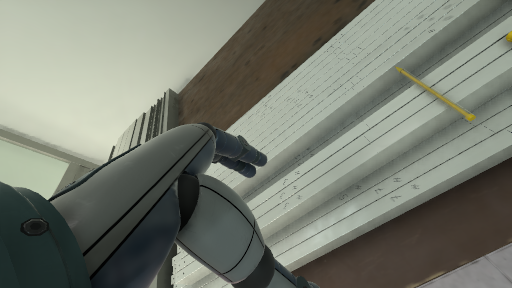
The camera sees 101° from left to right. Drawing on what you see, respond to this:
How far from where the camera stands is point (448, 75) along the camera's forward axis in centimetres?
28.9

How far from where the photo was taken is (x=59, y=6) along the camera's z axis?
1.050 meters

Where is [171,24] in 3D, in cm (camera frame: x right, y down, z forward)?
(-48.3, -68.3, 122.1)

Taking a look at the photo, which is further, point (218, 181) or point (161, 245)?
point (218, 181)

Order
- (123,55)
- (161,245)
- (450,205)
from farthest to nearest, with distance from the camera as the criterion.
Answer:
1. (123,55)
2. (450,205)
3. (161,245)

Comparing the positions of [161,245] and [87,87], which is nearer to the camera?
[161,245]

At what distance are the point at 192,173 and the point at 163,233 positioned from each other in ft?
0.100

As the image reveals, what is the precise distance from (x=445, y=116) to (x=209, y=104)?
0.798 meters

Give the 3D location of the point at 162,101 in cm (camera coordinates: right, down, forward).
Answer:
(-53.3, -24.2, 121.9)

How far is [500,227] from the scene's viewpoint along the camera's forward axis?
0.816ft

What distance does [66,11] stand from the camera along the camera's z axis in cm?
106.8

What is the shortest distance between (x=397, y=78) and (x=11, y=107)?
1.922 metres

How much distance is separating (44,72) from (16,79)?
0.489 feet

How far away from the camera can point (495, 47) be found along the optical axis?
0.877 ft

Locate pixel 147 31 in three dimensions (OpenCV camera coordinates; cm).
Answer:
(-61.5, -63.8, 121.1)

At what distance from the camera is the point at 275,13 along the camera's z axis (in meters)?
0.939

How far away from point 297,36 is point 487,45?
540 mm

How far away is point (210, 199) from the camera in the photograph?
0.080m

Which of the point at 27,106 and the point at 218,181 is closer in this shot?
the point at 218,181

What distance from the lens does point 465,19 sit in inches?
12.77

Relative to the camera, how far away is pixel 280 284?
98mm

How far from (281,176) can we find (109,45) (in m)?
1.322

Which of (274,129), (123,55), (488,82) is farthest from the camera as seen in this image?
(123,55)
